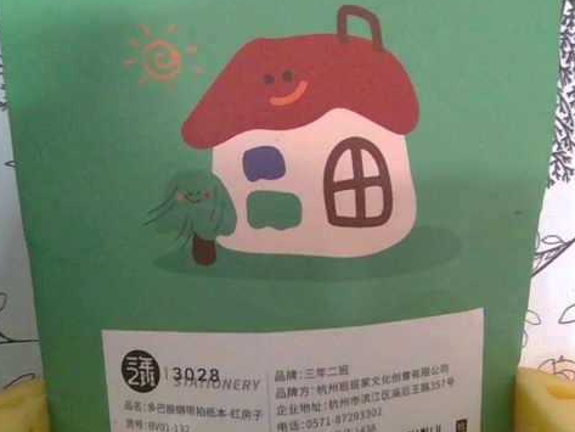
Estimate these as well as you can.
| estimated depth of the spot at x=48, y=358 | 77 mm. |
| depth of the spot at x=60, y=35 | 71 mm. |
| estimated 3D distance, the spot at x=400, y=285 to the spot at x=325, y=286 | 13 mm. |
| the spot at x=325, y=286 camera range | 73 mm. |
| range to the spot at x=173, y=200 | 72 mm. |
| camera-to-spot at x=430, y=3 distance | 78 mm. |
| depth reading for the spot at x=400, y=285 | 76 mm. |
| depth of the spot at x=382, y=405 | 74 mm. |
